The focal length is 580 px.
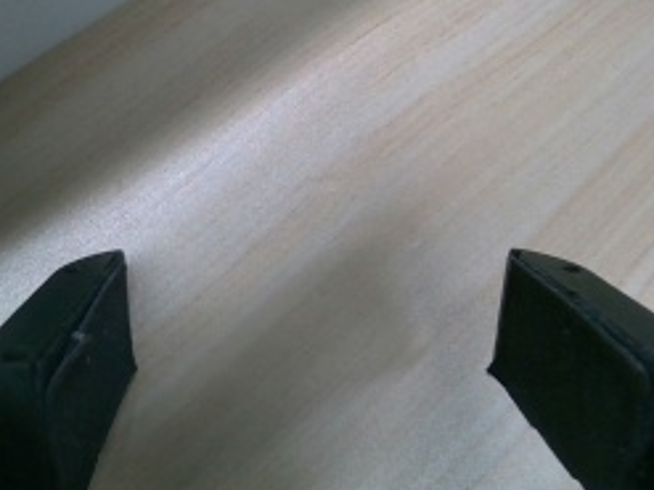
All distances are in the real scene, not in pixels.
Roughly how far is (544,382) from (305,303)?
44 millimetres

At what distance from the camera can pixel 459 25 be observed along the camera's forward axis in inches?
5.28

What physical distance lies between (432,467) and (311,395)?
0.096ft

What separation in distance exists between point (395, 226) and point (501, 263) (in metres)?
0.025

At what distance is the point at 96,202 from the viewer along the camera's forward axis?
0.103 m

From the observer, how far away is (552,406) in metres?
0.088

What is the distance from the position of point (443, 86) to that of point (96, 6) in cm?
7.4

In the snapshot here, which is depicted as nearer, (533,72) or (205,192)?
(205,192)

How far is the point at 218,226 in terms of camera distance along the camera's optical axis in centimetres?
11.0

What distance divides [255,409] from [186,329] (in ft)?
0.065

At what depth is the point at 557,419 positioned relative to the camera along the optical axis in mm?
87

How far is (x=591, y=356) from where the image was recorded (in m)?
0.079

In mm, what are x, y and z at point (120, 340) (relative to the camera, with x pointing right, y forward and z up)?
(-30, 82, -14)

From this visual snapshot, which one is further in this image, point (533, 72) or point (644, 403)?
point (533, 72)

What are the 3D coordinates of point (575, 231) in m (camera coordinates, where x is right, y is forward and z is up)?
(0.055, 0.136, 0.003)

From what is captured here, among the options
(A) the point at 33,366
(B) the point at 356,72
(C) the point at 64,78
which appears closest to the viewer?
(A) the point at 33,366

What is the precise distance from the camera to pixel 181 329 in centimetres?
10.5

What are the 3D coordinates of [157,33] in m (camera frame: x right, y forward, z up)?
(-0.034, 0.111, 0.042)

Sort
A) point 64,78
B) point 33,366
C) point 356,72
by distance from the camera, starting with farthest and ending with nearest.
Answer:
point 356,72 → point 64,78 → point 33,366

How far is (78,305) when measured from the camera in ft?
0.232

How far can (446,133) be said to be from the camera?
12.9cm

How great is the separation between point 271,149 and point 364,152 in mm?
20

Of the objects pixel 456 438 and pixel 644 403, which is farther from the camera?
pixel 456 438
